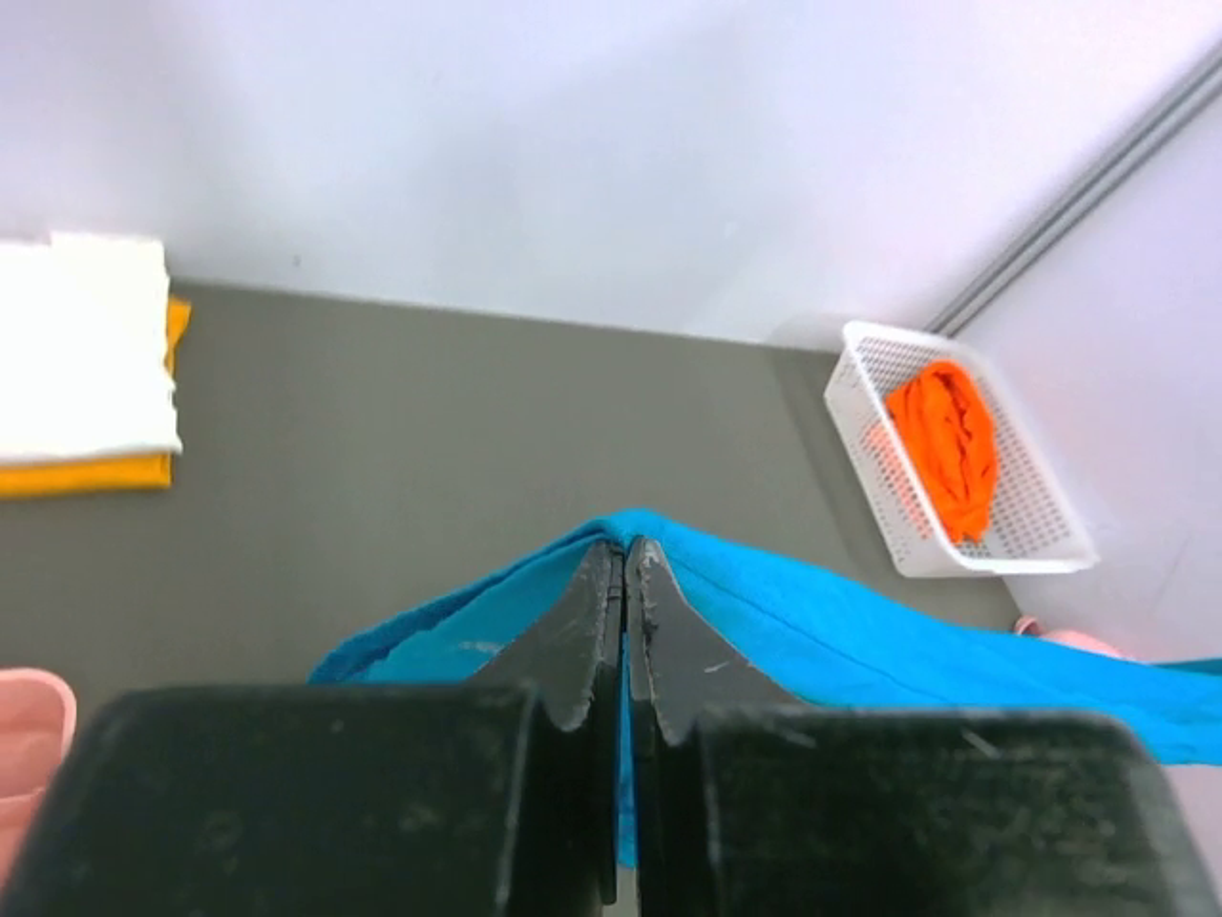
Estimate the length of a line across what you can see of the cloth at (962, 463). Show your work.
Real span ~ 20.4 cm
Opposite edges: (920, 375), (988, 517)
Apparent span = sqrt((988 - 920)**2 + (517 - 375)**2) = 157 px
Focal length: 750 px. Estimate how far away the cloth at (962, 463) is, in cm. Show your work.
Distance = focal length * real span / apparent span = 750 * 20.4 / 157 = 97.5 cm
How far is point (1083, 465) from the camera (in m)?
0.912
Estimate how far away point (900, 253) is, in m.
0.933
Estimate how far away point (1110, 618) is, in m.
0.877
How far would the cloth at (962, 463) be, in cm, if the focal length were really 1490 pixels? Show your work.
Distance = focal length * real span / apparent span = 1490 * 20.4 / 157 = 193.6 cm
